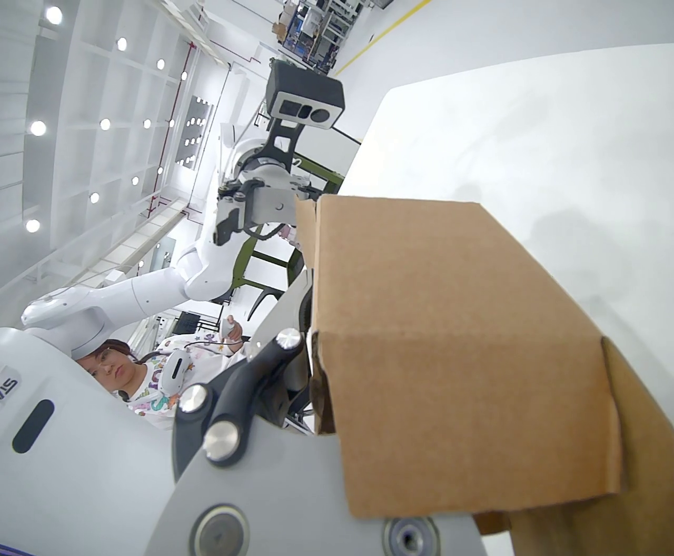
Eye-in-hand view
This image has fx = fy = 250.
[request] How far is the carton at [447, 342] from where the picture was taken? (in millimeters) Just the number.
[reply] 63
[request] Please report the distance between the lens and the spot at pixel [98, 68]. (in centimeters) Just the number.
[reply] 351.3
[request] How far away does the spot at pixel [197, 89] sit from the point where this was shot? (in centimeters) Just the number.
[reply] 541.7
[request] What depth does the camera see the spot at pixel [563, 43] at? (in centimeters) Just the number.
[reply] 81.8
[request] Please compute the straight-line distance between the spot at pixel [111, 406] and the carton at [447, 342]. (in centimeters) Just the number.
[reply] 53.7
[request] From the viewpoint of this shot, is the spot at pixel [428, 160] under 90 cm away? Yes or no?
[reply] yes
